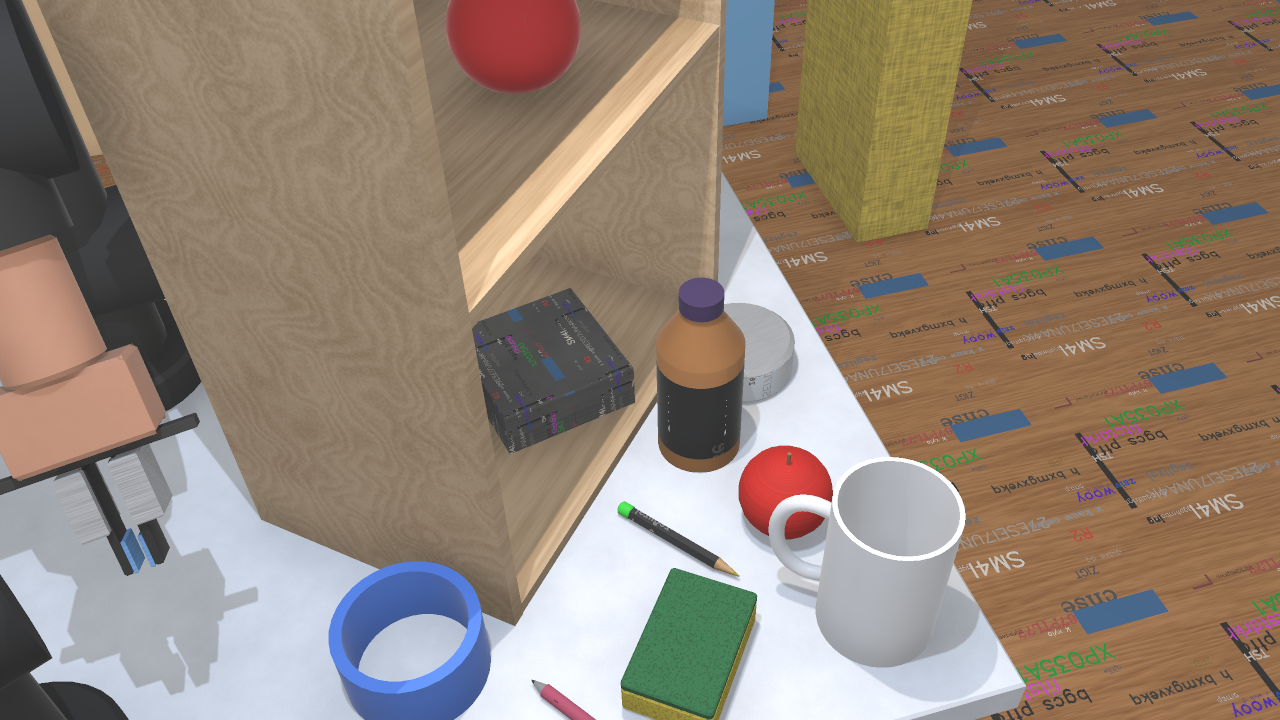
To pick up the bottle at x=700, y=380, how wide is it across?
5.8 cm

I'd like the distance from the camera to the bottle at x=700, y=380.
73.2 cm

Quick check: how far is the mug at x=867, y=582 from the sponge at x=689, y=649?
11.6 cm

